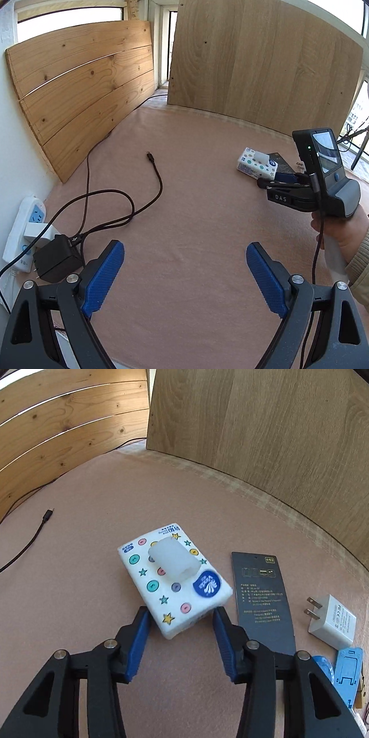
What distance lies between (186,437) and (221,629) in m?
0.311

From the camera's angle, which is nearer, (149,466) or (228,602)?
(228,602)

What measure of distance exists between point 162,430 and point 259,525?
0.269 meters

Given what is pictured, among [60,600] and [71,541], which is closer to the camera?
[60,600]

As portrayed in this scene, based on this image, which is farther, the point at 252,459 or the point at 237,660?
the point at 252,459

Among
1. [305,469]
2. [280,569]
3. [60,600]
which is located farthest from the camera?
[305,469]

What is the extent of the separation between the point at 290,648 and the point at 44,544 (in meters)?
0.276

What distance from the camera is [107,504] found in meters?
0.204

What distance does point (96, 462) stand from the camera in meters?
0.298

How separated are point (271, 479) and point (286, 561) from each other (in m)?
0.137

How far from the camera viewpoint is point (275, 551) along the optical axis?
0.547 ft

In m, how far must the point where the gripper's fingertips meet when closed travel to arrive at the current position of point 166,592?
0.035

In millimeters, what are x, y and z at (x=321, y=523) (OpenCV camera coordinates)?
(202, -49, 198)

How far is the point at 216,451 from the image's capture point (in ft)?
0.829

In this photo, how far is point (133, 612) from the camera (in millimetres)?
124

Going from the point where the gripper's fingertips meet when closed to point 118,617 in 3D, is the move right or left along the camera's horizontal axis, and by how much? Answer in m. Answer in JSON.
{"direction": "left", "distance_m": 0.049}

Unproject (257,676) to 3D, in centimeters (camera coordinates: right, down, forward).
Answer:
(2.9, 4.8, 5.2)

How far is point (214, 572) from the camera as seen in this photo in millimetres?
109

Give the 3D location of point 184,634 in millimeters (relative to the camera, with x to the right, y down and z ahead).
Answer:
(0, 58, 115)

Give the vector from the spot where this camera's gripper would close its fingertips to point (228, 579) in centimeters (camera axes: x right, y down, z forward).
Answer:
(3.9, -2.4, 1.8)

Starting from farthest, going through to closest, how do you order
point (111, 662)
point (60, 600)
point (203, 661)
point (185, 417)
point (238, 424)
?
1. point (185, 417)
2. point (238, 424)
3. point (60, 600)
4. point (203, 661)
5. point (111, 662)

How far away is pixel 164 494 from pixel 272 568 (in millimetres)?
155

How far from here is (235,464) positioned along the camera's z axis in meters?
0.246

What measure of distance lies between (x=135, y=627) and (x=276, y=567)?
13.5 cm

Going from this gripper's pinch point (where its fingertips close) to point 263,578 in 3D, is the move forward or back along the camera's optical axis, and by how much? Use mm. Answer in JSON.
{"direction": "forward", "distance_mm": 19}

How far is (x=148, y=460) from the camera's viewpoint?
291 millimetres

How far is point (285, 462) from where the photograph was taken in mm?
194
